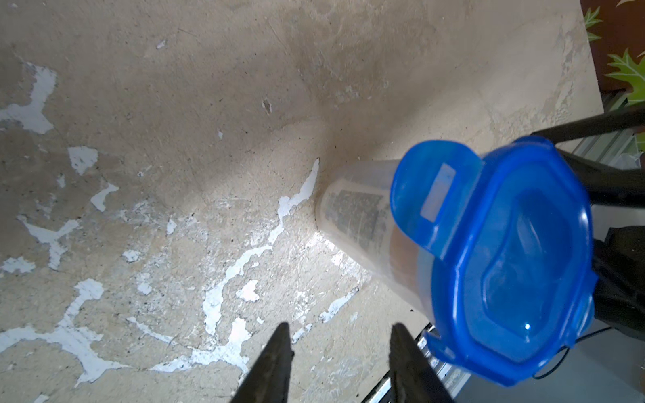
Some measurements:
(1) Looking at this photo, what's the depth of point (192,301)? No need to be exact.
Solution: 20 cm.
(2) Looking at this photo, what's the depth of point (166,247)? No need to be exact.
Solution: 19 cm.
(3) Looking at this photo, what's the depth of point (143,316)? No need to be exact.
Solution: 19 cm.
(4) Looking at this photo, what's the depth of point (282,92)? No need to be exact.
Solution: 20 cm.
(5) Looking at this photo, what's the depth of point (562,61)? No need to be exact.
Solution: 32 cm.
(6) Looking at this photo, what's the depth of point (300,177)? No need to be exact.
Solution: 21 cm.
